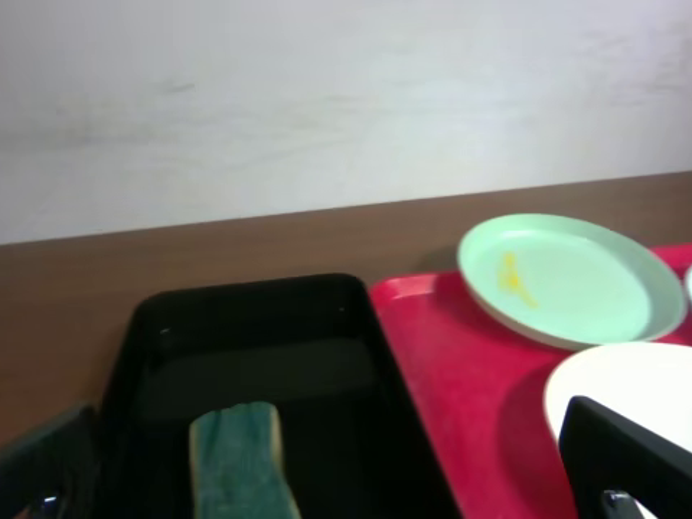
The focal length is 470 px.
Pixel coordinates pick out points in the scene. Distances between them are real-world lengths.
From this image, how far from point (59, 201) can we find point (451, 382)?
0.509 meters

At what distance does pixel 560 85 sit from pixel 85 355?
652 millimetres

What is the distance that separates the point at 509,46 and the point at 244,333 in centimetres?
49.3

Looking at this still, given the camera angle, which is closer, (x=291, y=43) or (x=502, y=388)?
(x=502, y=388)

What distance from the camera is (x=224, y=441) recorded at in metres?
0.267

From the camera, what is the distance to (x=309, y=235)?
22.58 inches

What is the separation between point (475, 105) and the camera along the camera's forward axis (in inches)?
24.69

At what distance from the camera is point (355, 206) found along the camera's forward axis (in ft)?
2.146

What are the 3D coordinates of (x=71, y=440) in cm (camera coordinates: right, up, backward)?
(-5.0, -3.3, -8.3)

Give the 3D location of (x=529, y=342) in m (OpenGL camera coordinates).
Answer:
(0.149, -0.068, -0.383)

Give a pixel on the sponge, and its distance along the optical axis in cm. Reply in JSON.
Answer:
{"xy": [244, 460], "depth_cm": 25.6}

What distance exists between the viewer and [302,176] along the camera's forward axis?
618 mm

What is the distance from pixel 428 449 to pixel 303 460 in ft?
0.267

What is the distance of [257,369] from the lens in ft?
1.168

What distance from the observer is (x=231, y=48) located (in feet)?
1.739

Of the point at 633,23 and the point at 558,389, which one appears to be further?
the point at 633,23

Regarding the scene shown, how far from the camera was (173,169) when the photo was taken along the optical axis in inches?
22.72

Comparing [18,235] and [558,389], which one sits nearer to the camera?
[558,389]
